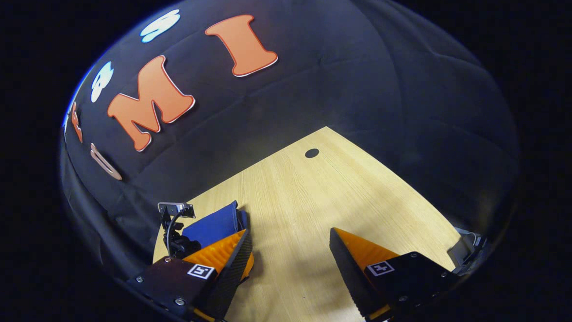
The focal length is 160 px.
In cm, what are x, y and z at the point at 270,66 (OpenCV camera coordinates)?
(-5.1, -36.1, 43.1)

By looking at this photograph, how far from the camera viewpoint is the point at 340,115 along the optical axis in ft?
1.931

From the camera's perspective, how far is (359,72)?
0.445 metres

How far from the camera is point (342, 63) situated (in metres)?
0.449

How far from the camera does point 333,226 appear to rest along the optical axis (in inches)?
11.45

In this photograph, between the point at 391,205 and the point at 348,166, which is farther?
the point at 348,166

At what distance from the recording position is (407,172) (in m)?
0.651

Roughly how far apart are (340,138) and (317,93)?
21.4 cm

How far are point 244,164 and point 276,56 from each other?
0.511 meters

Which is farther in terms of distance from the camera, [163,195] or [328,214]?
[163,195]

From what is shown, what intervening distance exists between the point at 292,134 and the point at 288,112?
0.110 metres

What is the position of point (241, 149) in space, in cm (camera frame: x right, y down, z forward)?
(-18.0, -5.4, 60.9)

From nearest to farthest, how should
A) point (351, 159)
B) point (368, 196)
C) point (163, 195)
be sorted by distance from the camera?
1. point (368, 196)
2. point (351, 159)
3. point (163, 195)

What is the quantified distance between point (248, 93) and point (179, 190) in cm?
60.8

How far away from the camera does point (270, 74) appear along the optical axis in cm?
44.9

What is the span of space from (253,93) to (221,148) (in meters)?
0.272

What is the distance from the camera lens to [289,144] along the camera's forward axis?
2.158 feet

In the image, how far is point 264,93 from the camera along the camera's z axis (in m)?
0.490

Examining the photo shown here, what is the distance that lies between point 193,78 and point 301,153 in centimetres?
49.3

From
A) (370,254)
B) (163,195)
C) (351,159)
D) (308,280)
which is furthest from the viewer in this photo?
(163,195)

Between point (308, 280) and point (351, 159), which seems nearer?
point (308, 280)

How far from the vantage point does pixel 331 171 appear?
1.391 ft

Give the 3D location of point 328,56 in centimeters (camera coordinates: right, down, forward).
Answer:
(15.9, -44.6, 43.6)
